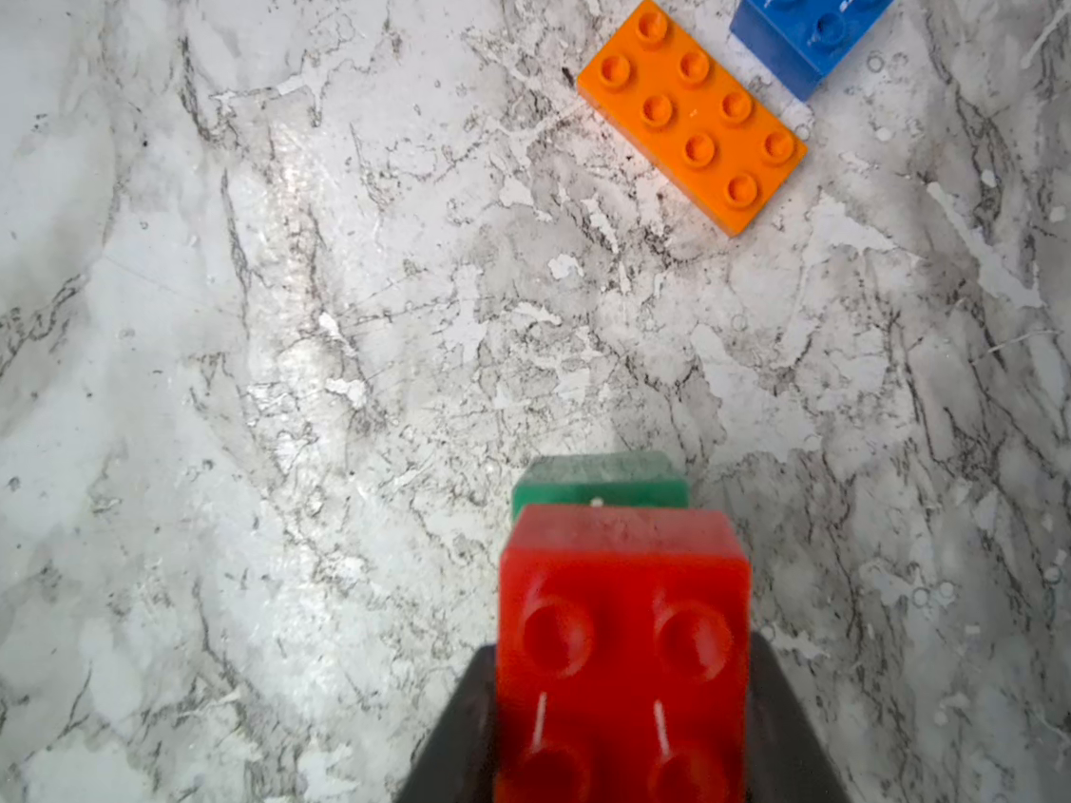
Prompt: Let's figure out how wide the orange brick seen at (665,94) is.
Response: ~3.4 cm

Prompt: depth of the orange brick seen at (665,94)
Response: ~18.5 cm

